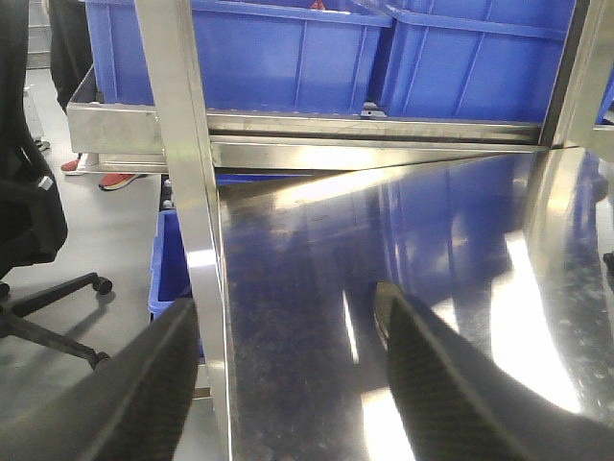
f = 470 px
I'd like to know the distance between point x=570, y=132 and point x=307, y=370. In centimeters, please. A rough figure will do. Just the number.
64
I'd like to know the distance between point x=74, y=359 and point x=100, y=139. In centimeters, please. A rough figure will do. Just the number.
95
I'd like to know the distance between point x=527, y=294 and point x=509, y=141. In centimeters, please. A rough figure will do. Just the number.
41
